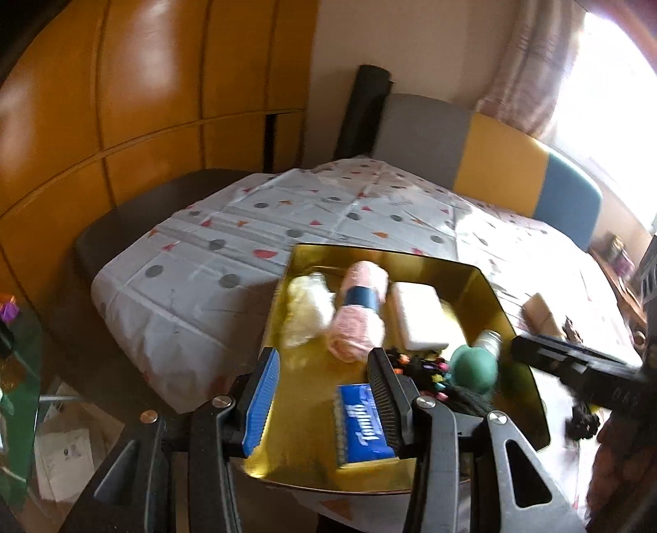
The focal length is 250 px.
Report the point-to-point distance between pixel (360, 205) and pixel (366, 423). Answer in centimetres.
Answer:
46.6 cm
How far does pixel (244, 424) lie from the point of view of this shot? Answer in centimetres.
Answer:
6.8 cm
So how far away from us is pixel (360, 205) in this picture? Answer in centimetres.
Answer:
54.1 cm
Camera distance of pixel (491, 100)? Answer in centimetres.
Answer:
71.8 cm
